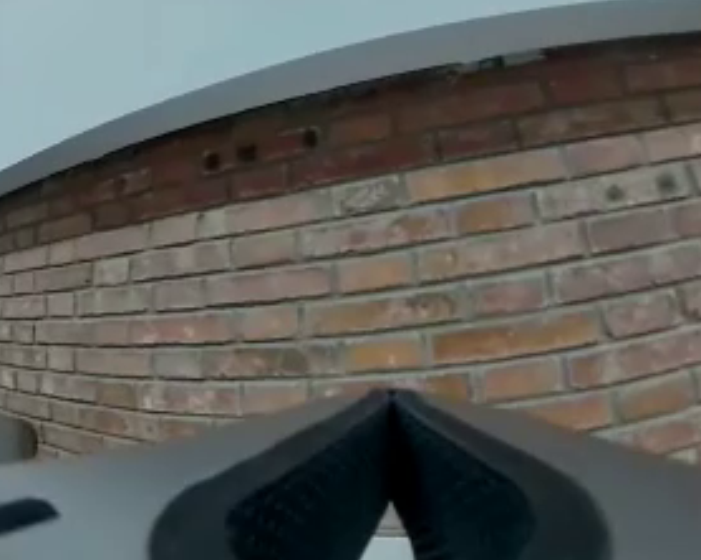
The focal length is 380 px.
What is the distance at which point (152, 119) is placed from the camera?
0.585 m

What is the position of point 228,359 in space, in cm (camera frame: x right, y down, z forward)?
(-20.3, 13.5, 63.6)

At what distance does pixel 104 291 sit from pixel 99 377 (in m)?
0.176

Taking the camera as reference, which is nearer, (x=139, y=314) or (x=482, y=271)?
(x=482, y=271)

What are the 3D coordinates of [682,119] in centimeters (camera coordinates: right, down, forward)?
(51.1, -22.7, 42.4)

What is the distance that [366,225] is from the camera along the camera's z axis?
0.572 meters

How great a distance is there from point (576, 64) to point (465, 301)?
0.417m

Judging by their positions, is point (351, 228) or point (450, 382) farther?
point (351, 228)

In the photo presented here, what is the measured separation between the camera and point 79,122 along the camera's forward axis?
0.601m

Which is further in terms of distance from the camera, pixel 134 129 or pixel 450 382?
pixel 134 129

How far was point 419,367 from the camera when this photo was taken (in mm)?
542

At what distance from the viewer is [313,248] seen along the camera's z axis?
59.6 cm

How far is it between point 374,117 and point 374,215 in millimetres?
164

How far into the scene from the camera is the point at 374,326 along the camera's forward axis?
1.846 ft

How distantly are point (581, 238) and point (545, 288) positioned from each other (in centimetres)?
8.9

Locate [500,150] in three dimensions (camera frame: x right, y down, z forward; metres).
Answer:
(0.223, -0.189, 0.512)

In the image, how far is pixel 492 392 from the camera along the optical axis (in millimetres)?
510

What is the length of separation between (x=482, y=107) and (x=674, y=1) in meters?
0.327

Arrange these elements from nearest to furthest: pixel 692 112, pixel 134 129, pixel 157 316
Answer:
pixel 692 112 < pixel 134 129 < pixel 157 316

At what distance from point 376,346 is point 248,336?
0.702 feet

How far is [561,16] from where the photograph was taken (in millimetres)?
377

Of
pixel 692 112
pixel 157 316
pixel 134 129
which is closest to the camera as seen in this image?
pixel 692 112

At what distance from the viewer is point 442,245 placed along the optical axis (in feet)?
1.764
